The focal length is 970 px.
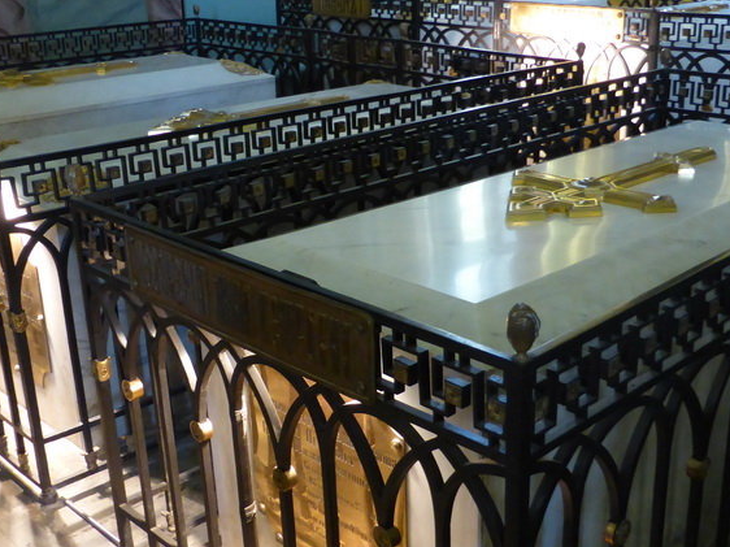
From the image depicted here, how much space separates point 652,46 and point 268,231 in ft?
9.08

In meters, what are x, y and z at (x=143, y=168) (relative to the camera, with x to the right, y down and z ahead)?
(-0.78, -0.37, 3.46)

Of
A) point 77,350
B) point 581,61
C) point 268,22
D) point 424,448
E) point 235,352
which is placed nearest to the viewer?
point 424,448

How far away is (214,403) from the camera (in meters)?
2.90

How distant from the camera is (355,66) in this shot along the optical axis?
625 centimetres

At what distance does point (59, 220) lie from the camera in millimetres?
3264

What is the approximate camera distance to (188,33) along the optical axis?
7.42 meters

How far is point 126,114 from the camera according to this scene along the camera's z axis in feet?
17.2

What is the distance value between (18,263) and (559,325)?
1915 millimetres

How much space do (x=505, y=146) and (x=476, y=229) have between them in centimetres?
124

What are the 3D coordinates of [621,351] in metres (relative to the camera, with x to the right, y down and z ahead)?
(0.51, 0.16, 1.92)

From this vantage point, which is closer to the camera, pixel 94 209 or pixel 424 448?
pixel 424 448

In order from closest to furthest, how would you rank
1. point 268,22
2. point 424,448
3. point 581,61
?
point 424,448
point 581,61
point 268,22

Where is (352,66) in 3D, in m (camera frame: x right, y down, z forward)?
(-0.08, -1.33, 6.26)

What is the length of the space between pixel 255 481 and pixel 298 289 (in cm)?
95

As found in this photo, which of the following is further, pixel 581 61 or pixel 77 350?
pixel 581 61

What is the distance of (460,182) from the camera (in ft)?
13.3

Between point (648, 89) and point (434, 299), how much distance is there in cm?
288

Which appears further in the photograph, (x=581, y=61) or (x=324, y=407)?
(x=581, y=61)

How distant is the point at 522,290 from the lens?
240cm

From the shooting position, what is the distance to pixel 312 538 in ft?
8.52

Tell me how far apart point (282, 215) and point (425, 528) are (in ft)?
4.32

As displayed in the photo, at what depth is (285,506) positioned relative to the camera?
2.38m
